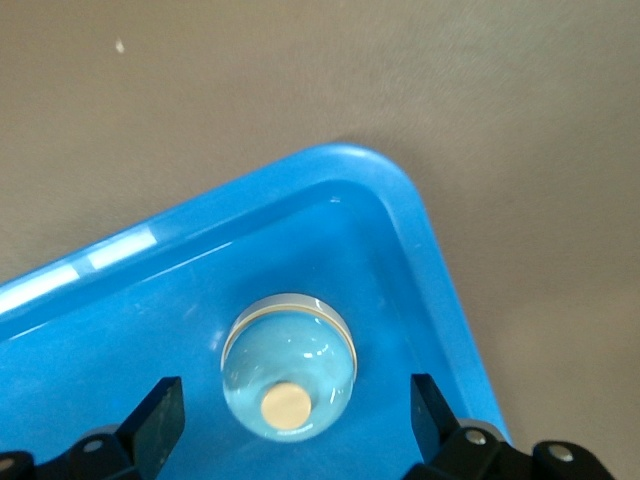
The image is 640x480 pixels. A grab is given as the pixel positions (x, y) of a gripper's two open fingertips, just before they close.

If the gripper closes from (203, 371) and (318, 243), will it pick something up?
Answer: No

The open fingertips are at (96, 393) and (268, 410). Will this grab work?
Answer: No

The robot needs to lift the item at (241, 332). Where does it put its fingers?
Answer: [[201, 354], [374, 367]]

